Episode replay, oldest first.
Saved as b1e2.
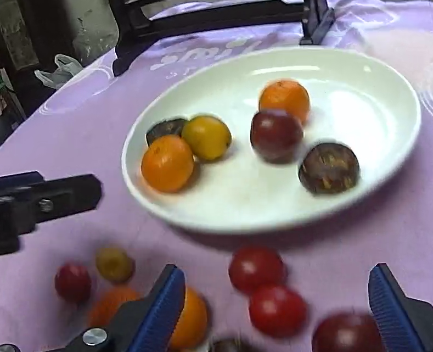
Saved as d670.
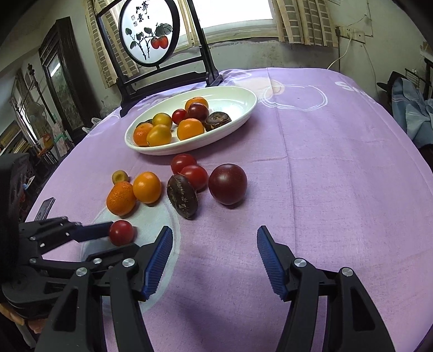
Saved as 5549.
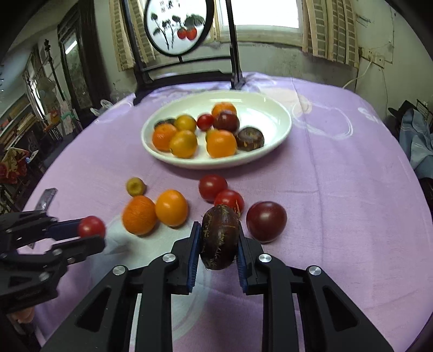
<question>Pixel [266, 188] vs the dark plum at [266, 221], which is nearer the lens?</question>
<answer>dark plum at [266, 221]</answer>
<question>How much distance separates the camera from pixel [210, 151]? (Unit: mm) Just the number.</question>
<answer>208</answer>
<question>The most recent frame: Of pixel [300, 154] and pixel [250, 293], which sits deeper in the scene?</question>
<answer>pixel [300, 154]</answer>
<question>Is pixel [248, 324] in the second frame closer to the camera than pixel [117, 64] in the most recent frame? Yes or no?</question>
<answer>Yes</answer>
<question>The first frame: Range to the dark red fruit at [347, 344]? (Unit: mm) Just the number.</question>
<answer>127</answer>
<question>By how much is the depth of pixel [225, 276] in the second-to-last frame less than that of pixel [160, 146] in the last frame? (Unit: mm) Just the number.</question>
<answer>112</answer>
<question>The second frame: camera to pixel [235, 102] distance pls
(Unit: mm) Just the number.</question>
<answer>329</answer>
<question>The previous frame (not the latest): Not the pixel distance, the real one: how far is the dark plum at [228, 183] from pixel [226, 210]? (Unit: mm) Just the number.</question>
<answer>31</answer>
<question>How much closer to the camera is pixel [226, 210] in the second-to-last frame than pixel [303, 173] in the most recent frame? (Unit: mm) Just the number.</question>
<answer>33</answer>
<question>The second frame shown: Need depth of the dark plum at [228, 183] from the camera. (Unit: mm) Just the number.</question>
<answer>154</answer>
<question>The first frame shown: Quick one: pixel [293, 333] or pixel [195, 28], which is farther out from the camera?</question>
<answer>pixel [195, 28]</answer>
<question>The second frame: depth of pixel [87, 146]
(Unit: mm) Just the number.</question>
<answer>414</answer>
